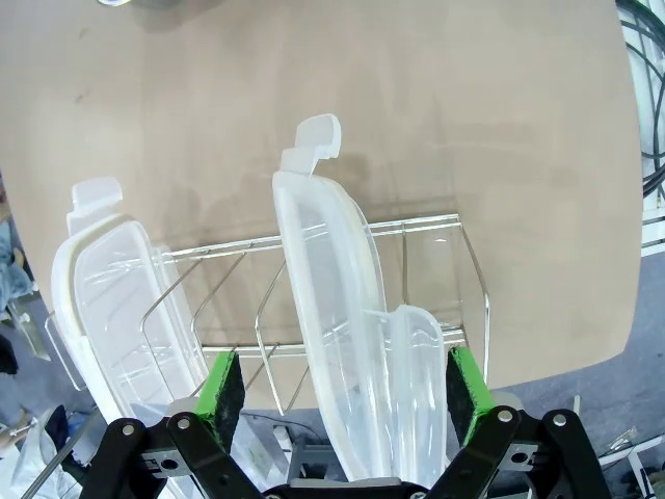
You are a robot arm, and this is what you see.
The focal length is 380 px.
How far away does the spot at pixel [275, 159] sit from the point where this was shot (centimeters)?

In this image, the depth of the spot at pixel [275, 159] is roughly 25.0 cm.

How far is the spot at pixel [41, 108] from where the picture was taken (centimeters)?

Seen from the camera, the spot at pixel [41, 108] lies at a depth of 26.5 cm.

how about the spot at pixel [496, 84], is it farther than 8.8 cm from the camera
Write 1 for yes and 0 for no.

1

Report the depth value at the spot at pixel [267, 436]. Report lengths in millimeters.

The estimated depth of the spot at pixel [267, 436] from the camera is 1650 mm.

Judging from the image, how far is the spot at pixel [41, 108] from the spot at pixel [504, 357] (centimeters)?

A straight line from the spot at pixel [41, 108] to the spot at pixel [504, 357] would be 47.5 cm long.

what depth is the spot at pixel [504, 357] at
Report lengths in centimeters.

The estimated depth of the spot at pixel [504, 357] from the camera is 27.7 cm.

